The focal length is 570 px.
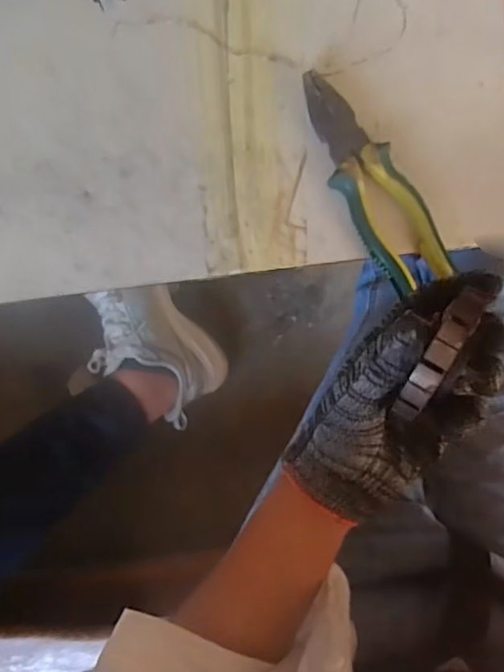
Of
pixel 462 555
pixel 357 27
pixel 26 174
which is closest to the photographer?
pixel 462 555

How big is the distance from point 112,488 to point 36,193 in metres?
0.41

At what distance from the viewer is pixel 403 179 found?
43.4 centimetres

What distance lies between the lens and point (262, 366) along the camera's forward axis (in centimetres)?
89.6

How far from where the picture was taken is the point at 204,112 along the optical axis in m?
0.48

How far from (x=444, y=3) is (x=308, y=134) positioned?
0.14 m

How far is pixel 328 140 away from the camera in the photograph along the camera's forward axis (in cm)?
45.4

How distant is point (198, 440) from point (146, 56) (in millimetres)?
525

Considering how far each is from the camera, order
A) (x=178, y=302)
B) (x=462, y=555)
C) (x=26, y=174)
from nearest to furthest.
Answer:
(x=462, y=555) → (x=26, y=174) → (x=178, y=302)

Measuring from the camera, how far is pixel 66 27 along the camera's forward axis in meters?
0.49

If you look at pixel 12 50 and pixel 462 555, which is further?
pixel 12 50

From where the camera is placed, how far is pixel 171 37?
0.48 m

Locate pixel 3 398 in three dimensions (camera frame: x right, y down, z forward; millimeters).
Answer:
(-410, 110, 989)

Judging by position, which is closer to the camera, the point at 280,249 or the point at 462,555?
the point at 462,555

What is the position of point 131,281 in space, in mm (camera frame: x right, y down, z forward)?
(-96, -41, 485)

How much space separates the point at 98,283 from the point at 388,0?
30.1 centimetres

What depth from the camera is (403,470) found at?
331mm

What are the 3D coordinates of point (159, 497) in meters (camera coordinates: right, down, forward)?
(-0.131, 0.233, 0.807)

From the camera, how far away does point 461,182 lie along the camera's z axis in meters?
0.44

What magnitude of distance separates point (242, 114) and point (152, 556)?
1.948ft

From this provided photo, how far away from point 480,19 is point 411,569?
41.9cm

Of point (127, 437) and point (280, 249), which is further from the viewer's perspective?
point (127, 437)

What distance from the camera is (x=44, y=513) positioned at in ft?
2.25
